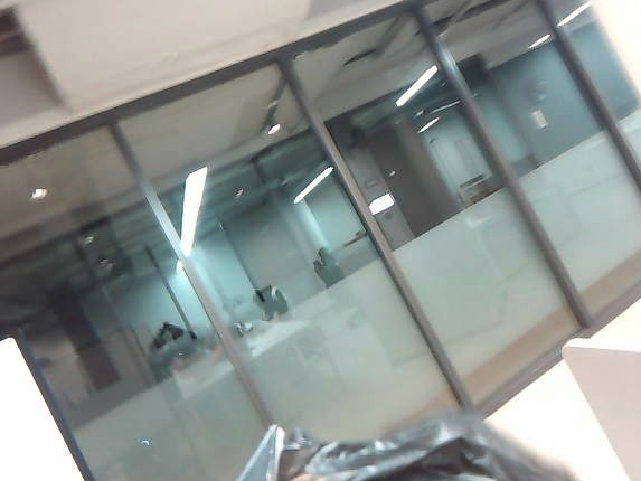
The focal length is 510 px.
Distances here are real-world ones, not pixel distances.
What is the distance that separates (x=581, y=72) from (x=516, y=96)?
0.57 m

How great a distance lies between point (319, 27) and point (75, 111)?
1.50m

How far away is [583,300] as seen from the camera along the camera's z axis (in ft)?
11.45

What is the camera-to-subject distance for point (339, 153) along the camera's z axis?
10.821 feet

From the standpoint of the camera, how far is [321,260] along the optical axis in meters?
3.37

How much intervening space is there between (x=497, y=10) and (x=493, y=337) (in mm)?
2405

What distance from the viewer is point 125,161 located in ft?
9.82

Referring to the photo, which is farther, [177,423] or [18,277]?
[18,277]

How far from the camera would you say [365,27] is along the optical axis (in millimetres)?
3324

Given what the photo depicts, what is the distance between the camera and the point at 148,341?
3435 mm

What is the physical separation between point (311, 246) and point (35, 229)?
1836 mm

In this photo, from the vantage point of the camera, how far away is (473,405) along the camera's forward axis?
3155 mm

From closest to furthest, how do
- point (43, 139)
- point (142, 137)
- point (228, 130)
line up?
point (43, 139) → point (142, 137) → point (228, 130)

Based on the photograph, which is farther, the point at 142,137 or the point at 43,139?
the point at 142,137

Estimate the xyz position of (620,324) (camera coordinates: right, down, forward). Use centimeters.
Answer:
(196.5, 55.3, 333.3)

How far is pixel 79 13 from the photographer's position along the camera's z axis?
2089 millimetres

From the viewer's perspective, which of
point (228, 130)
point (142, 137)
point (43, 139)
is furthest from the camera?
point (228, 130)

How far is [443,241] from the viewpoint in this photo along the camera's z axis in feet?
10.96

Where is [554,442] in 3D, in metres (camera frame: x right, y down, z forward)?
(1.145, 0.988, 2.507)

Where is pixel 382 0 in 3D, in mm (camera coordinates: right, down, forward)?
(401, -1565, 3293)

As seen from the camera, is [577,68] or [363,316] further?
[577,68]

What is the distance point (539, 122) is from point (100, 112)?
9.681ft

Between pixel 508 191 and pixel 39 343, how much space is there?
3.28 metres
